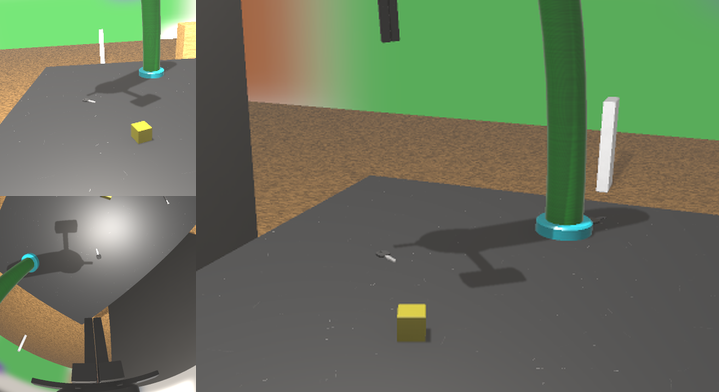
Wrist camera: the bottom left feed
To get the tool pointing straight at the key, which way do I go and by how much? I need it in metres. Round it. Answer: Right: 0.04 m and up: 0.05 m.
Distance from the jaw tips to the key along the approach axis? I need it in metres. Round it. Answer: 0.29 m.
